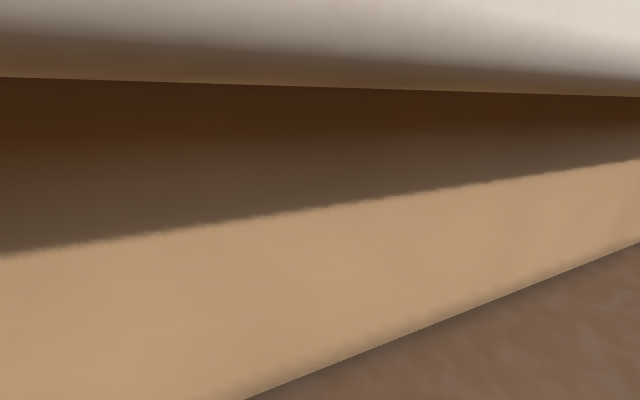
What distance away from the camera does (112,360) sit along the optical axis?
272mm

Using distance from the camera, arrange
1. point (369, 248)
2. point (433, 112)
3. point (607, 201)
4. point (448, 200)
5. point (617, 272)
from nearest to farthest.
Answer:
point (433, 112) → point (369, 248) → point (448, 200) → point (607, 201) → point (617, 272)

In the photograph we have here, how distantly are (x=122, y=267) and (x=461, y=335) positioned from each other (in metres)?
0.457

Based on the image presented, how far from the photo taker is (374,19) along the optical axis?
0.124 meters

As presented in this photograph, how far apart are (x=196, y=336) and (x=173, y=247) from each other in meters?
0.101

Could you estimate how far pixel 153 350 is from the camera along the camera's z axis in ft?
0.941

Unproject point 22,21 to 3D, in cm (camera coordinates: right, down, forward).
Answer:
(-7.9, -4.8, 8.5)

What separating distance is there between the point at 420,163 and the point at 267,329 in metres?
0.241

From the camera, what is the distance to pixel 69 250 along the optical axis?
22.4cm

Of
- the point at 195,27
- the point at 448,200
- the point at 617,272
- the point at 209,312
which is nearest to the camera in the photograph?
the point at 195,27

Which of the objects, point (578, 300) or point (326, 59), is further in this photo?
point (578, 300)

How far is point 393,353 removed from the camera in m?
0.440

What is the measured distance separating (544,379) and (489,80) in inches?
16.98

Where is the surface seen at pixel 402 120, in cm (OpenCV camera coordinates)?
(8.0, -7.7, 31.1)

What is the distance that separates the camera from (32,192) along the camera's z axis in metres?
0.201

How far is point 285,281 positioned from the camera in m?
0.325

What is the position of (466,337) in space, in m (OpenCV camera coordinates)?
(0.218, 0.204, 0.475)

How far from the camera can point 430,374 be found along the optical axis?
0.414m

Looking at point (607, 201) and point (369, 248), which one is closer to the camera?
point (369, 248)

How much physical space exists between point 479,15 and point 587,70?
11.9cm

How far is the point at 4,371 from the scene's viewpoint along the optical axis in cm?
23.6

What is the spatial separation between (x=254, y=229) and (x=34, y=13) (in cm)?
21.5

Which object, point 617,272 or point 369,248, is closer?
point 369,248
